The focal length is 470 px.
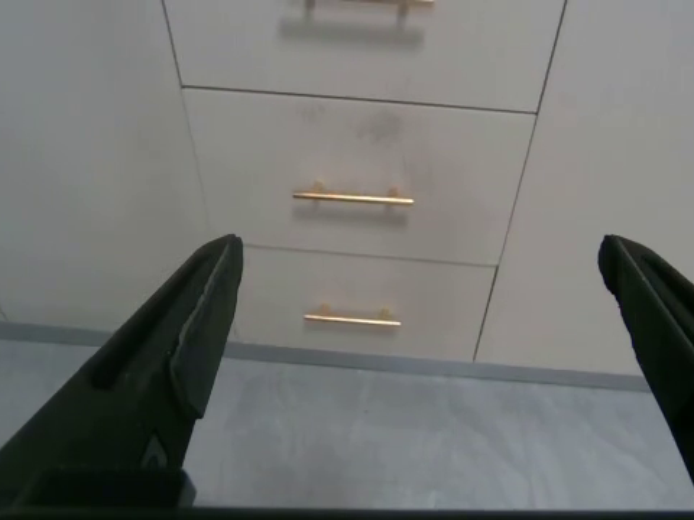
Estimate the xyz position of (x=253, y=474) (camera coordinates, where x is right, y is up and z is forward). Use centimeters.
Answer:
(-14.6, -34.2, 76.9)

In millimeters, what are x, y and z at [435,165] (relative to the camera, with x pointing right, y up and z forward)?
(107, 113, 560)

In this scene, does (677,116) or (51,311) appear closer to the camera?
(677,116)

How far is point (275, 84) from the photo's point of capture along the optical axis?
1.746 ft

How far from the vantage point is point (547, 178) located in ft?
1.795

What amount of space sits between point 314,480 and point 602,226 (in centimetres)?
57.4

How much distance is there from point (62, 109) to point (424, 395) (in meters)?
0.695

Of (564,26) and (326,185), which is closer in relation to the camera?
(564,26)

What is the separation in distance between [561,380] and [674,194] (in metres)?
0.450

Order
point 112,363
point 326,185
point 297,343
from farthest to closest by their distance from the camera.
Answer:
1. point 297,343
2. point 326,185
3. point 112,363

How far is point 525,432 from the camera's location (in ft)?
2.653

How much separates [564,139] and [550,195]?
7.4cm

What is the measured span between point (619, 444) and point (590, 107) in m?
0.613

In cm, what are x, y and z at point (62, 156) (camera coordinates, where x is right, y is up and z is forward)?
(-36.4, 13.3, 64.5)

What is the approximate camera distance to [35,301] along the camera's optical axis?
0.866 metres

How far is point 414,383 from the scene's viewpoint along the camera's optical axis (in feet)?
2.881

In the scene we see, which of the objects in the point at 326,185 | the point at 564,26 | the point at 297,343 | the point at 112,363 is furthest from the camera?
the point at 297,343

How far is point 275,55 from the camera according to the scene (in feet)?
1.675

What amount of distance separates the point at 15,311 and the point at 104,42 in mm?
597

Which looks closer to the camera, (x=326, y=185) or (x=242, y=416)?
(x=326, y=185)

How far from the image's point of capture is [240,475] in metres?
0.766

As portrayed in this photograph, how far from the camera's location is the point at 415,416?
0.832 m

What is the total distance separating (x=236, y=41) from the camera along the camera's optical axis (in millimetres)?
507
